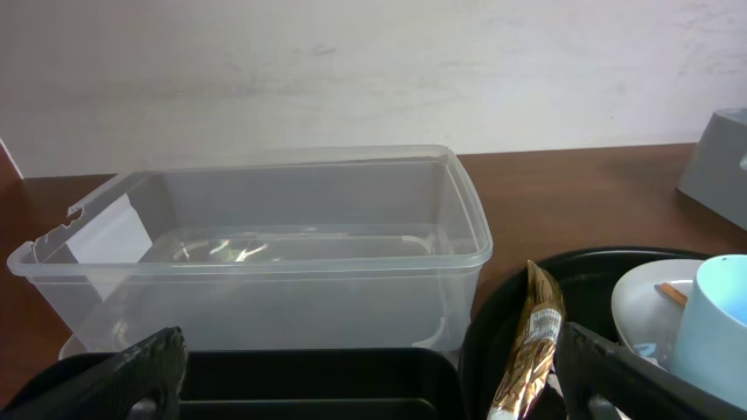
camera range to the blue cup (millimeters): 219
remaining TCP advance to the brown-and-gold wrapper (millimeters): 149
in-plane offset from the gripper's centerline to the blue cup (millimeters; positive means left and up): -196, -100
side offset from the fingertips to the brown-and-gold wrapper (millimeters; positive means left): -127
